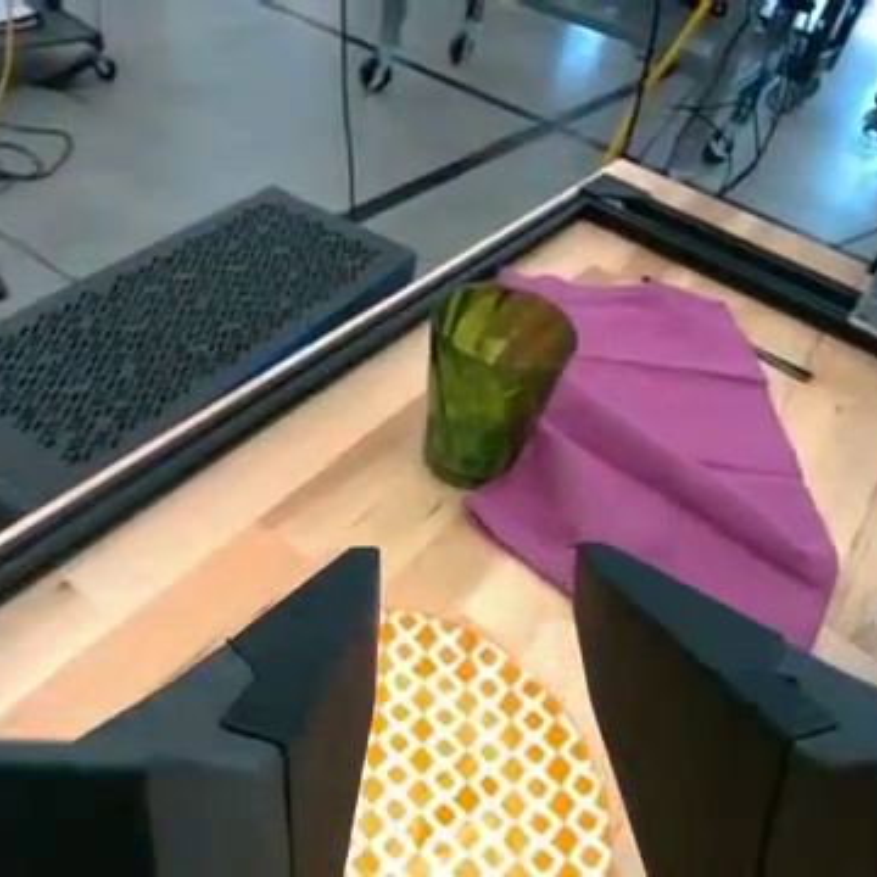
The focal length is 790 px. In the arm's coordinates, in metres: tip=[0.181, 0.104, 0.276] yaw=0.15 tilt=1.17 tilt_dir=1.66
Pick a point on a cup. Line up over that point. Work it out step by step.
Cup: at (495, 383)
Going straight down, the gripper lands: below the image
Gap right in the image ≈ 0.067 m
Gap up in the image ≈ 0.295 m
Image right, in the arm's axes = (cos(yaw), sin(yaw)) = (cos(0.15), sin(0.15)) = (0.989, 0.149)
Image up, in the arm's axes = (-sin(yaw), cos(yaw)) = (-0.149, 0.989)
Move = gap right × image right + gap up × image up = 0.067 × (0.989, 0.149) + 0.295 × (-0.149, 0.989) = (0.022, 0.302) m
Goal = tip + move = (0.181, 0.104) + (0.022, 0.302) = (0.203, 0.406) m
Distance to move = √(0.022² + 0.302²) = 0.303 m
Lined up already (within 0.02 m)? 0.303 ≥ 0.02, so no
